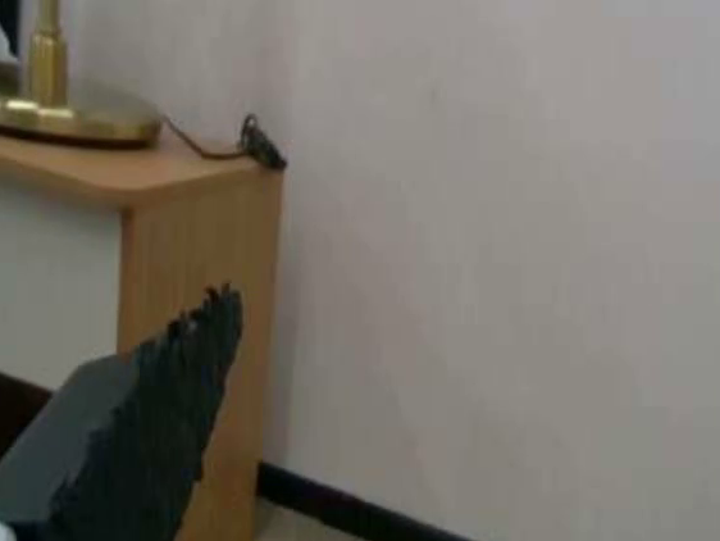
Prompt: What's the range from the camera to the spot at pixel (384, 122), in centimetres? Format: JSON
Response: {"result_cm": 89.1}

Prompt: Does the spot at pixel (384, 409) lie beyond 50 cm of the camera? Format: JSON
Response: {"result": true}

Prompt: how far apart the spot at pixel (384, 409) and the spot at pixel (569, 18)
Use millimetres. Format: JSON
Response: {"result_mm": 493}

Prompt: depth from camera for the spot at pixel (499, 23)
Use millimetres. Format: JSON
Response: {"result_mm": 823}

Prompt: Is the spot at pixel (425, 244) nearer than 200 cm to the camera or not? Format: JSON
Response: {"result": true}

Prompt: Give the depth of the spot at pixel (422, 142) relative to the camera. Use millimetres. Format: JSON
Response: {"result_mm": 876}

